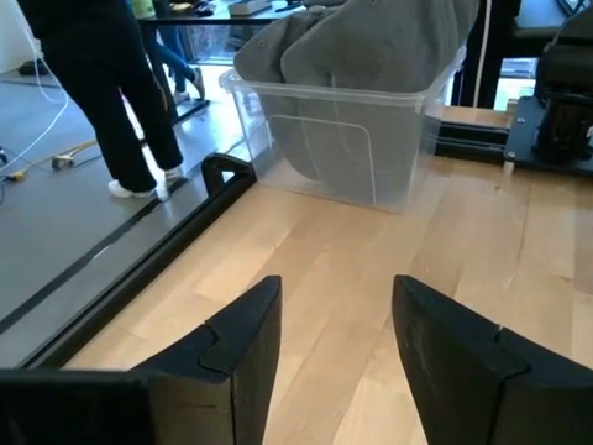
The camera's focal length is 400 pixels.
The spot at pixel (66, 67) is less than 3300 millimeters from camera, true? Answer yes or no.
yes
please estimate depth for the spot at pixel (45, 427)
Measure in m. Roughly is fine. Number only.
0.04
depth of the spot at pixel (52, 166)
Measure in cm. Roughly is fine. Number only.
269
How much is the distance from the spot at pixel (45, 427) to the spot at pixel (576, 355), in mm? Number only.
373
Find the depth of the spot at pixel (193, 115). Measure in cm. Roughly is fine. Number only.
317
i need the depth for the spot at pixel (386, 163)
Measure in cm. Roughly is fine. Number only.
44
